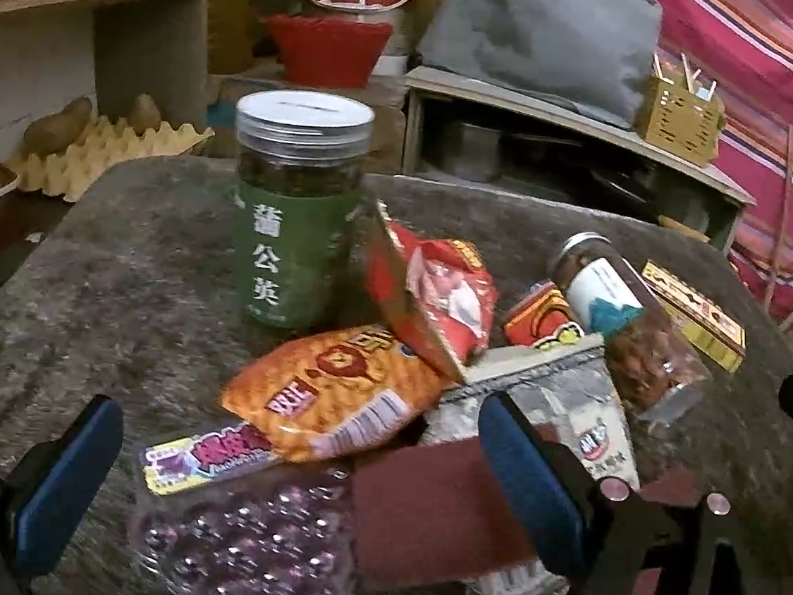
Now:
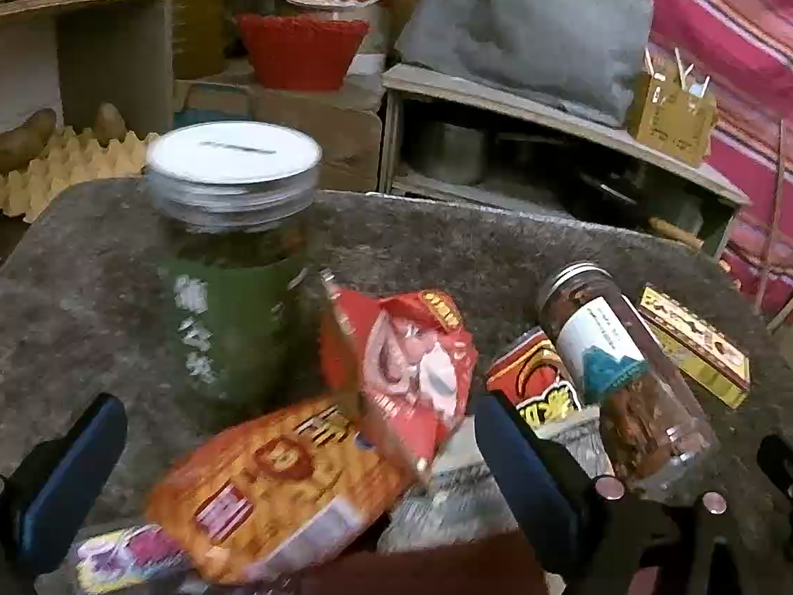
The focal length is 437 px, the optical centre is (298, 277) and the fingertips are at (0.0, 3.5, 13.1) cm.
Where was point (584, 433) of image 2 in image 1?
[591, 358]
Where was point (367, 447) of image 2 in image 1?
[409, 355]
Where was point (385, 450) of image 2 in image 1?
[428, 349]
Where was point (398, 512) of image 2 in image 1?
[435, 415]
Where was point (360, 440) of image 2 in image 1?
[403, 350]
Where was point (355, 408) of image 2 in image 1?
[403, 312]
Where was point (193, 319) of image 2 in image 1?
[265, 245]
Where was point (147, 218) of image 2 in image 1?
[198, 186]
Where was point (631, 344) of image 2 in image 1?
[630, 295]
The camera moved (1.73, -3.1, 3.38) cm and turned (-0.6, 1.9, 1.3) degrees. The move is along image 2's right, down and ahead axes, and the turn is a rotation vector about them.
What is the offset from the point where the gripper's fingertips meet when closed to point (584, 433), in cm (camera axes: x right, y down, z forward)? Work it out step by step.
Same point in image 1: (591, 358)
Lens distortion: too large to triangulate
Depth: about 14.3 cm
Right of the camera: about 11.8 cm
Down from the camera: about 6.5 cm
Offset = (right, down, depth) - fingertips = (11.8, 6.5, 14.3) - (0.0, 3.5, 13.1) = (11.8, 3.0, 1.2) cm
If I closed now, would that point be between the fingertips? no
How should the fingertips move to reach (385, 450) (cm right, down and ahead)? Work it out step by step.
Same point in image 1: (428, 349)
Lens distortion: small
With the camera's turn undone = (428, 349) rotated by (0.6, -1.9, -1.3) degrees = (414, 341)
Shift in y = 341 - 450 = -109 px
Pixels from centre = 341 - 277 = 64 px
Depth = (focal length * move down - pixels from centre * move ahead) / shift = (437 * (-3.1) - 64 * 3.38) / (-109) = (-1354.7 - 216.32) / (-109) = -1571.02 / (-109) = 14.4 cm
Right of the camera: about 3.1 cm
Down from the camera: about 6.1 cm
Offset = (right, down, depth) - fingertips = (3.1, 6.1, 14.4) - (0.0, 3.5, 13.1) = (3.1, 2.6, 1.3) cm
If I closed now, would that point be between the fingertips? no
